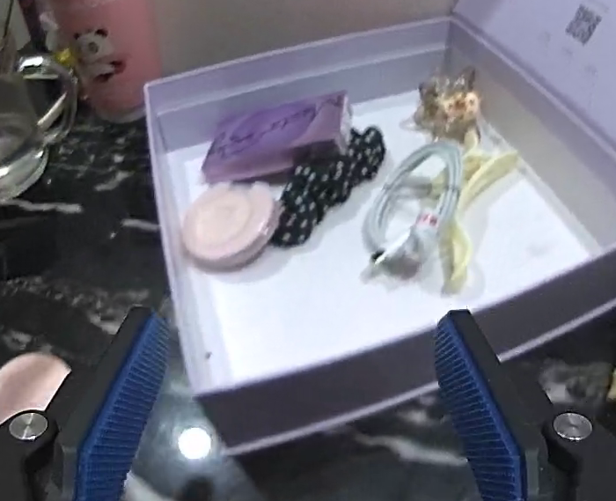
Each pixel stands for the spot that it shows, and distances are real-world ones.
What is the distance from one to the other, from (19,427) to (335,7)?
1.156 ft

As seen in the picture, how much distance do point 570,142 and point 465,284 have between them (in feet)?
0.328

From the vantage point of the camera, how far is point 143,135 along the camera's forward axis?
38.5cm

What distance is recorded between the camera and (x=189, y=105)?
0.340 meters

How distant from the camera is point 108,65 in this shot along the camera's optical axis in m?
0.353

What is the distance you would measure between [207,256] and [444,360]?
0.621 feet

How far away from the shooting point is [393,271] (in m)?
0.278

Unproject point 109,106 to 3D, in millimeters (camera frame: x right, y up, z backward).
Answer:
(-152, 107, -384)

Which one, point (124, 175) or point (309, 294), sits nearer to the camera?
point (309, 294)

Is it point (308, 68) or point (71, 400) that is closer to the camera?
point (71, 400)

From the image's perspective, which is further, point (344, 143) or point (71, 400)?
point (344, 143)

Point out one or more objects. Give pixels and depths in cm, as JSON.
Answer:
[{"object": "pink round compact", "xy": [228, 230], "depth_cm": 28.4}, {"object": "purple case", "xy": [275, 135], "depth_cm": 31.5}, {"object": "yellow clip", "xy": [458, 257], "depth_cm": 26.5}, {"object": "open lilac box", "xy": [400, 368], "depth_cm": 20.9}, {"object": "gold hair clip", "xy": [448, 100], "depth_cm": 33.3}, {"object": "pink round disc", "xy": [22, 385], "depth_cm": 22.4}]

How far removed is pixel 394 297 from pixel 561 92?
0.146 m

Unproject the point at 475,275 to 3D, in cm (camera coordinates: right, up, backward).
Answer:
(8.6, -1.4, -27.1)

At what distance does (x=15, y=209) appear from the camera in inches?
13.44

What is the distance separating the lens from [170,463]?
0.724ft

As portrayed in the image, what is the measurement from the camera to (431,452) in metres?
0.216

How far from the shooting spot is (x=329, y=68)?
1.158 ft
